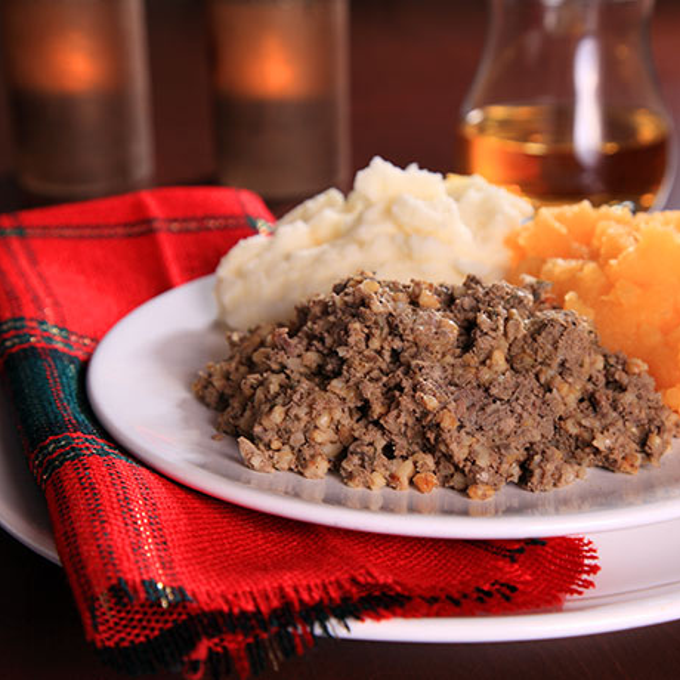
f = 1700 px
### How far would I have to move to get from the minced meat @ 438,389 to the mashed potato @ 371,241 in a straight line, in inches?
3.4

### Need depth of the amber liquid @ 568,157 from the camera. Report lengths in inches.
24.2

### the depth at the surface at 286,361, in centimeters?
43.4

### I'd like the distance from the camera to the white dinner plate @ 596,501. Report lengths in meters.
0.403

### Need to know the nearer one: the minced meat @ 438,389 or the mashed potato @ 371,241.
minced meat

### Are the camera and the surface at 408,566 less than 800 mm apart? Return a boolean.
True

